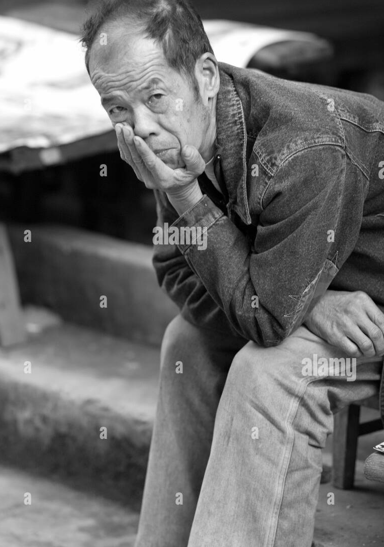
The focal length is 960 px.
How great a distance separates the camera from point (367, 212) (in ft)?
7.24

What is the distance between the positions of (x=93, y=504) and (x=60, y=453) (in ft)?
0.85

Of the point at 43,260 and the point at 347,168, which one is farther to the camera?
the point at 43,260

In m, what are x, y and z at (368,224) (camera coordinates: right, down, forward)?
(0.40, -0.11, 2.19)

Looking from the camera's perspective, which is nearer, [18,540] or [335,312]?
[335,312]

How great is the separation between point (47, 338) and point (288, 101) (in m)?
2.22

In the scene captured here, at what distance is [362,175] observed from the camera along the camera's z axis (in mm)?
2096

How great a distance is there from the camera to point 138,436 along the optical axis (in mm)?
3287

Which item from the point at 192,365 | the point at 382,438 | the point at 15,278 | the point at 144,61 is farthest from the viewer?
the point at 15,278

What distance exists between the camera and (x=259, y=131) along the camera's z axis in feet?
6.99

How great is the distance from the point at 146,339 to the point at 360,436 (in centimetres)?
136

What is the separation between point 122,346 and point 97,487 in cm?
71

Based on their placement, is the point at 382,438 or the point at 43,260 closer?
the point at 382,438

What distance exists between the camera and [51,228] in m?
4.37

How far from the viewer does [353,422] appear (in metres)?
2.65

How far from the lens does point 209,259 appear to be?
208 cm

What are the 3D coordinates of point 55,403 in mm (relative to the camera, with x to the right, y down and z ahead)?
(-501, 478, 3534)

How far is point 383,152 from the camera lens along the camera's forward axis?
2195 millimetres

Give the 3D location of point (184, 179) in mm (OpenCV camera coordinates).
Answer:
(-17, -202, 2054)

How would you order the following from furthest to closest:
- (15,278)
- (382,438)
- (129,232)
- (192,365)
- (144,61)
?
(129,232) → (15,278) → (382,438) → (192,365) → (144,61)

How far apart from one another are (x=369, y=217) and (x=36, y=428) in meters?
1.87

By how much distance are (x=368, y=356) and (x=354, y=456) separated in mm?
628

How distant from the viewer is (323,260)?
6.62ft
